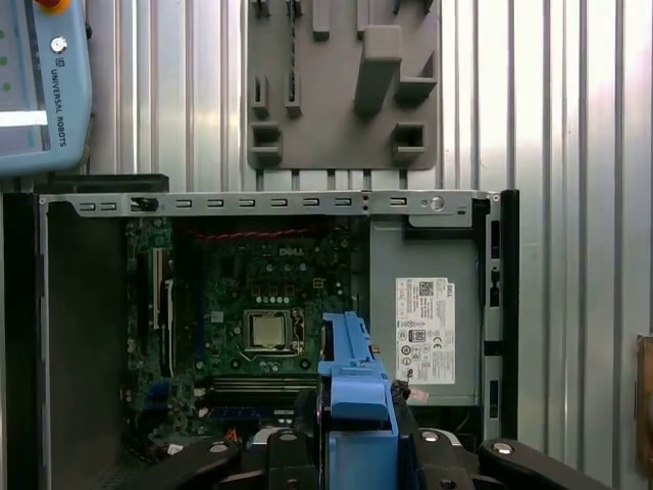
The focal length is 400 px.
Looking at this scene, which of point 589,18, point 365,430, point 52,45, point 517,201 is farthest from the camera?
point 589,18

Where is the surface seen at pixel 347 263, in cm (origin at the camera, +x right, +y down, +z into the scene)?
(2.2, 1.5, 43.3)

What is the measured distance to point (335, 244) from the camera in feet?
1.416

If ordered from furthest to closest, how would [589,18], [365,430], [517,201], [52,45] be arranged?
1. [589,18]
2. [52,45]
3. [517,201]
4. [365,430]

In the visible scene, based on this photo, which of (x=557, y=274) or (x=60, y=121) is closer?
(x=60, y=121)

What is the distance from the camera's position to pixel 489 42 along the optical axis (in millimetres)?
443

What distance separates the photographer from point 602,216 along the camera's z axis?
0.443 meters

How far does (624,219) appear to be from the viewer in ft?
1.451

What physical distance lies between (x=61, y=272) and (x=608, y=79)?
0.570 meters

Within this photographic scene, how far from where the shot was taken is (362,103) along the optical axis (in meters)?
0.414

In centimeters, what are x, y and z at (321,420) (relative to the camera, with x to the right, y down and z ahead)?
(-0.2, 5.5, 13.0)

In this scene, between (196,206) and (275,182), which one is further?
(275,182)

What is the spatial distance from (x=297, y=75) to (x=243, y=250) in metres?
0.193

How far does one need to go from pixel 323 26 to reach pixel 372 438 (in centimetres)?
42.4

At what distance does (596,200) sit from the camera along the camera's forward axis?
443 mm

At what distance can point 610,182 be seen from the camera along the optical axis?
0.442 meters

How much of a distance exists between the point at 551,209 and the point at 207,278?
385mm

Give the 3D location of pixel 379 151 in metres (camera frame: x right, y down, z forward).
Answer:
(0.057, -0.107, 0.440)

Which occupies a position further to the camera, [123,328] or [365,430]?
[123,328]

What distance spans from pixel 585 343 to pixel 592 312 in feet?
0.115

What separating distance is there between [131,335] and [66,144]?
0.692ft

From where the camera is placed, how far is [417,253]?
29.0cm

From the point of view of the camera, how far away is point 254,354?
43.2 cm
